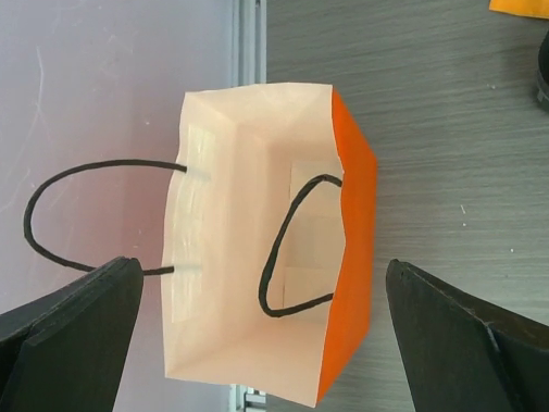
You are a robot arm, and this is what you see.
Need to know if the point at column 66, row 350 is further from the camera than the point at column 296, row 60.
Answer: no
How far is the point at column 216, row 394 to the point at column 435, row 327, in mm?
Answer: 542 millimeters
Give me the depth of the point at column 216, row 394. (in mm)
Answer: 582 millimeters
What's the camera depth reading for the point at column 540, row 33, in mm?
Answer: 479 millimeters
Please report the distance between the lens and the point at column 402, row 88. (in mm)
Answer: 527 millimeters
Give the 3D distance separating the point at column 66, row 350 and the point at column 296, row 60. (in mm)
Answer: 545 millimeters
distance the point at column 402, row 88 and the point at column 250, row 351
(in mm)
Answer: 361 millimeters
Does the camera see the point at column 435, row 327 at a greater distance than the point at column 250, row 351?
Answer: no
